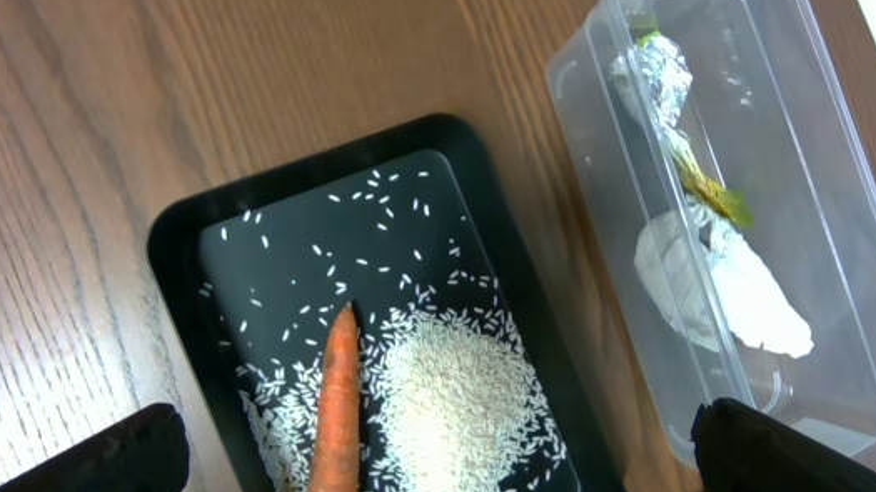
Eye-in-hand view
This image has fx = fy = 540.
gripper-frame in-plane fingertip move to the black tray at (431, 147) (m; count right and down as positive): -0.004, 0.025
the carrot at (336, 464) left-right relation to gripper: left
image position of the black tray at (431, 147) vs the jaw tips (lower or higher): higher
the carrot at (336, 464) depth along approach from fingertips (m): 0.134
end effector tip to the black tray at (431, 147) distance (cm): 25.7
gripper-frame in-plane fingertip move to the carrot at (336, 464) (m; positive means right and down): -0.053, 0.161
